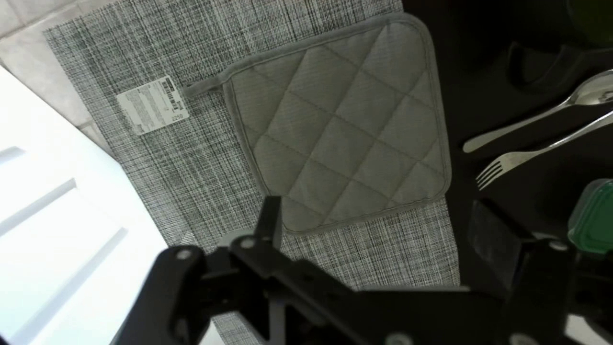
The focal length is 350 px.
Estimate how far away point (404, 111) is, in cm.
36.6
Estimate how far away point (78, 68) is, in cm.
34.2
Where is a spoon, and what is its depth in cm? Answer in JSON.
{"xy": [592, 94], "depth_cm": 35.3}
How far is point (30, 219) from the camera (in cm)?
77.3
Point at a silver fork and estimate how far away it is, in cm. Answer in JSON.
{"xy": [511, 159], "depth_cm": 38.8}
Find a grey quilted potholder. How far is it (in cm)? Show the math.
Position in the image: (333, 97)
Opposite edges: (247, 158), (440, 97)
Size in the image = √((440 - 247)² + (158 - 97)²) = 202 px
Actual size ≈ 20.9 cm
Depth = focal length × actual size / size in the image = 350 × 20.9 / 202 = 36.2 cm
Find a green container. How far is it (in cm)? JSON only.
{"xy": [590, 222], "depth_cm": 38.6}
